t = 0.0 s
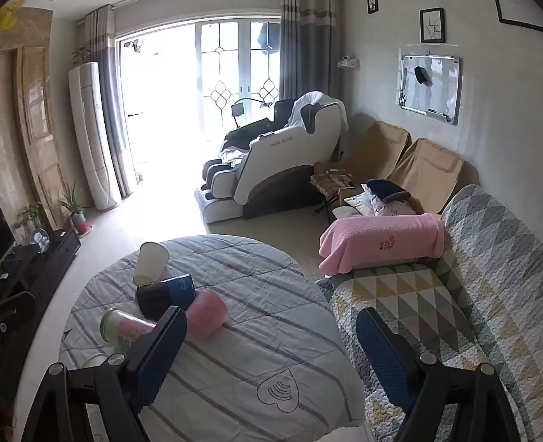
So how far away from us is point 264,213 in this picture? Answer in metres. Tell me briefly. I'd estimate 2.11 meters.
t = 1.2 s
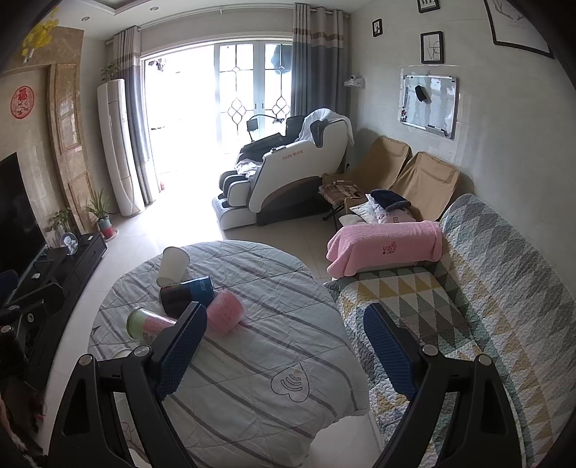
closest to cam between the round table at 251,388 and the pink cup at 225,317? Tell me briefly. the round table
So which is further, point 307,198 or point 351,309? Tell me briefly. Point 307,198 is further away.
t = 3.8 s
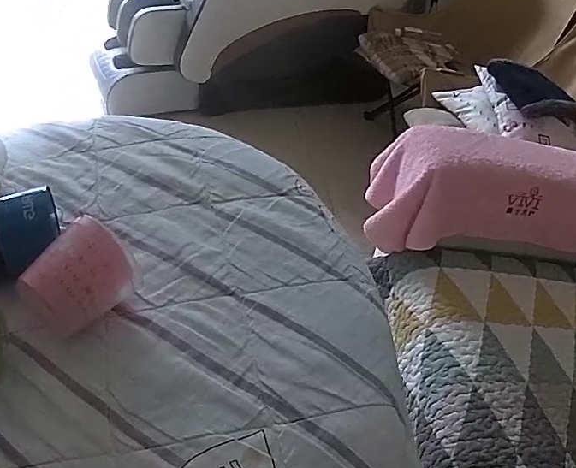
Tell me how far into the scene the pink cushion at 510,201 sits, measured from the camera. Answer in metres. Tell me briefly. Somewhere near 0.91 meters.
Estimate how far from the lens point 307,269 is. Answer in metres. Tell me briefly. Point 307,269 sits about 0.41 meters away.
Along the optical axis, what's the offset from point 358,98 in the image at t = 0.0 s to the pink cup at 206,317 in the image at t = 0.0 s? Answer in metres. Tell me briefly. Approximately -1.79 meters.
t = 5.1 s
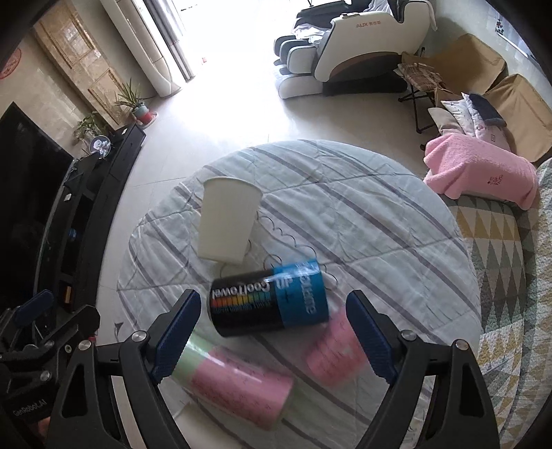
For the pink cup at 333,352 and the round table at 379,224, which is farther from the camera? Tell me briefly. The round table is farther.
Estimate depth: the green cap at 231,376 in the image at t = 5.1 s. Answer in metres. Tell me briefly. Approximately 0.16 meters.
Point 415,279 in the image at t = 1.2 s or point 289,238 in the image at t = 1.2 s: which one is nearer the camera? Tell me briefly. Point 415,279 in the image at t = 1.2 s is closer.
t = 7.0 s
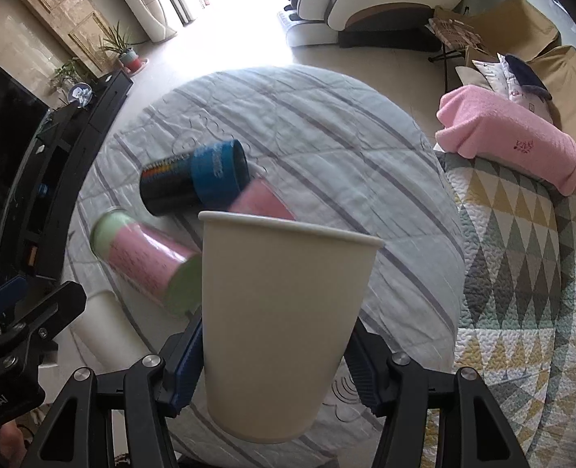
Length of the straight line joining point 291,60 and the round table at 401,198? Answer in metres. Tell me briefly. I get 1.52 meters.
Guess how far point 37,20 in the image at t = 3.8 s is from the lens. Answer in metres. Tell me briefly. 2.80 meters from the camera.
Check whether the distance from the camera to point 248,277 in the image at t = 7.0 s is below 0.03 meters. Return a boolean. False
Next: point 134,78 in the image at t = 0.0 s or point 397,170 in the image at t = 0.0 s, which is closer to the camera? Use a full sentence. That would be point 397,170 in the image at t = 0.0 s.
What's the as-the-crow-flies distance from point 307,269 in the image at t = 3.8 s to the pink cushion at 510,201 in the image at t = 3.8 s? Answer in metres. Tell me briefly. Around 0.64 meters, point to point.
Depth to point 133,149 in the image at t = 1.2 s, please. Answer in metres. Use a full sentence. Point 133,149 in the image at t = 1.2 s sits about 2.08 meters away.
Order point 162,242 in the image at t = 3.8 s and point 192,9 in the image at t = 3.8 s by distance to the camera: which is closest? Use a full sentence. It looks like point 162,242 in the image at t = 3.8 s is nearer.
